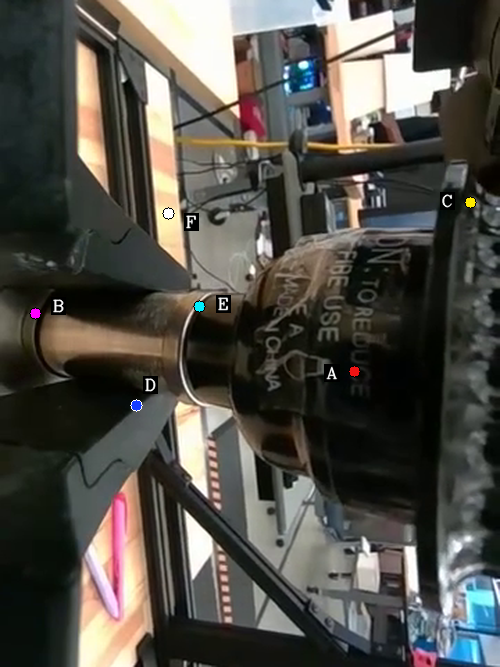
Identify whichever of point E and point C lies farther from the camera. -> Seen from the camera, of point E and point C the further one is point E.
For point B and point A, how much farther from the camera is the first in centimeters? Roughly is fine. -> Along the depth axis, point B lies beyond point A by 3 cm.
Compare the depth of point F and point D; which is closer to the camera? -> Depth-wise, of point F and point D, the nearer is point D.
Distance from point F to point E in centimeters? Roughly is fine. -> distance from point E to point F is roughly 51 cm
